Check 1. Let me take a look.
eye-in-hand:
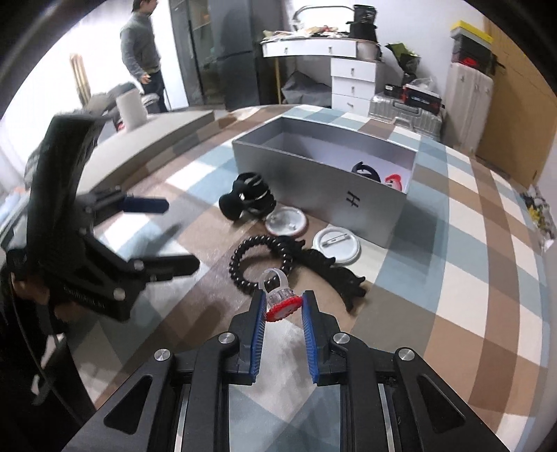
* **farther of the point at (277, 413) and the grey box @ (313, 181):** The grey box @ (313, 181)
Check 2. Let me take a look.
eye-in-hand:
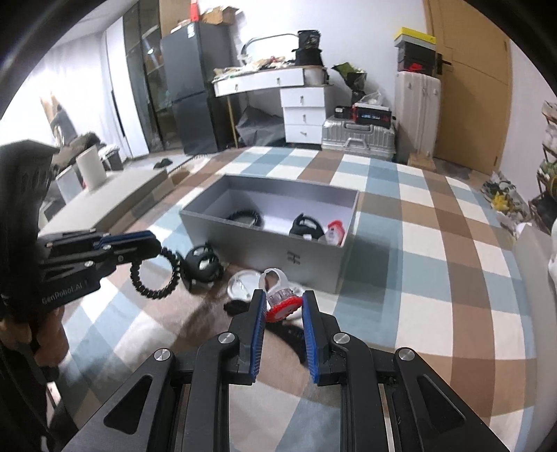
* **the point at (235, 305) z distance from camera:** 0.19 m
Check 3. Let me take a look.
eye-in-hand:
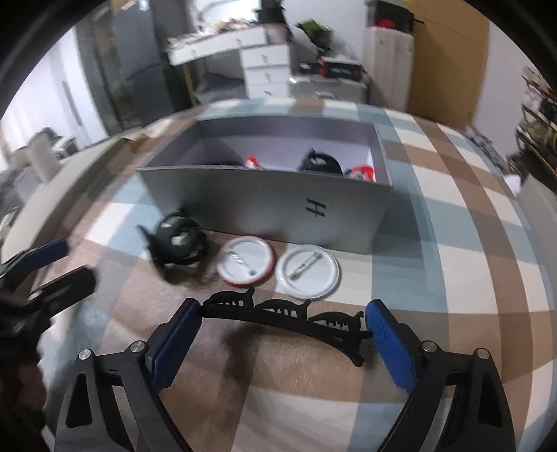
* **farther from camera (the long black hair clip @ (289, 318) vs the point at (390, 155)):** The point at (390, 155)
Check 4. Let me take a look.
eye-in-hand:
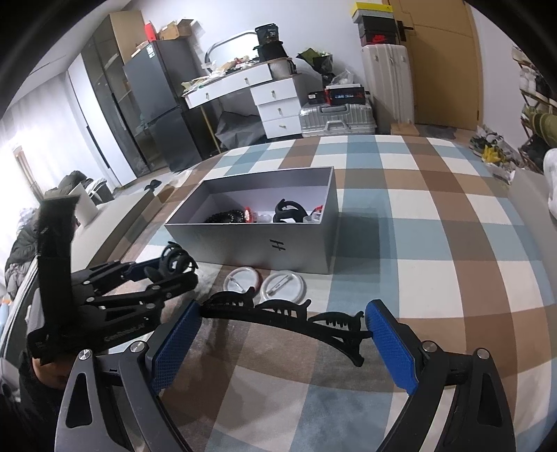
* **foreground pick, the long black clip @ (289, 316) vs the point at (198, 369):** The long black clip @ (289, 316)
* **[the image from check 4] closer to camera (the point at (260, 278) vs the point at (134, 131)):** The point at (260, 278)
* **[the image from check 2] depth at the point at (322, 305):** 0.20 m
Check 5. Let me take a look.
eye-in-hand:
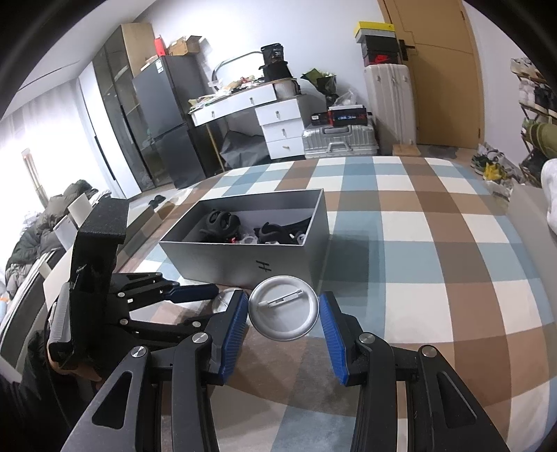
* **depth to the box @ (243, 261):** 0.20 m
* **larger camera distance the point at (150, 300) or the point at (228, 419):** The point at (150, 300)
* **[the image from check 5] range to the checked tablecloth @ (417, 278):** 0.18 m
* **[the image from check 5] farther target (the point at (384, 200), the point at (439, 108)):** The point at (439, 108)
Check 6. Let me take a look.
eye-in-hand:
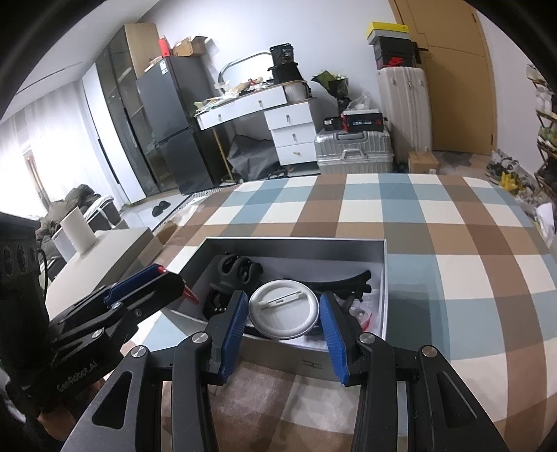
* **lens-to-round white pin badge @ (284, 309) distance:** 0.12 m
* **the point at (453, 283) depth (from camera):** 0.17 m
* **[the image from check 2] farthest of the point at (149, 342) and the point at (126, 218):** The point at (126, 218)
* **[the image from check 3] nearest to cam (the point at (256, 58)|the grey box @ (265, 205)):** The grey box @ (265, 205)
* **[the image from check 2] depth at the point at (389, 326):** 0.17 m
